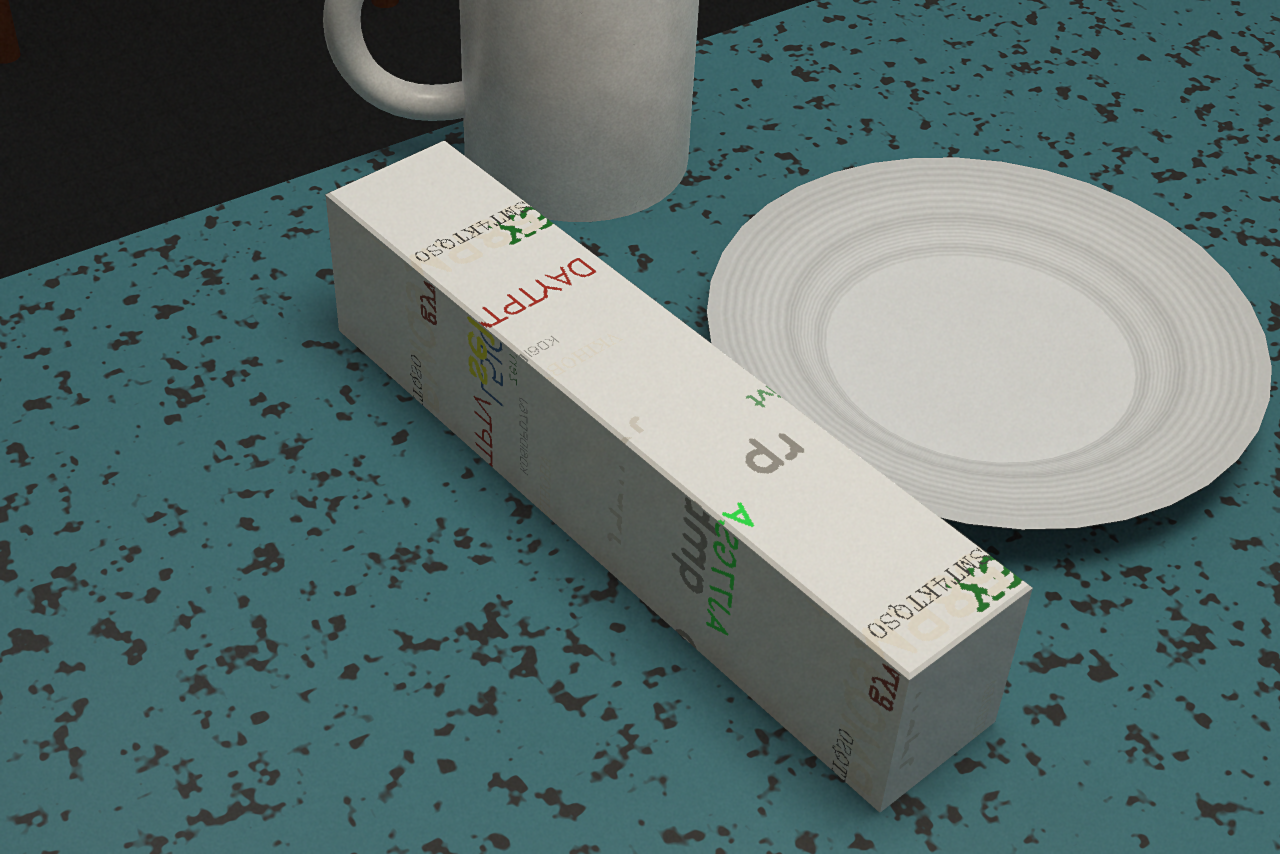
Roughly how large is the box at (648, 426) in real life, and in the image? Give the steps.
Actual size ≈ 19.7 cm
Edge pixels: (367, 175), (986, 727)
Apparent size = √((986 − 367)² + (727 − 175)²) = 829 px
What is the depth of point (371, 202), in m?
0.449
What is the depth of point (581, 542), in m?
0.430
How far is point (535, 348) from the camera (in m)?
0.413
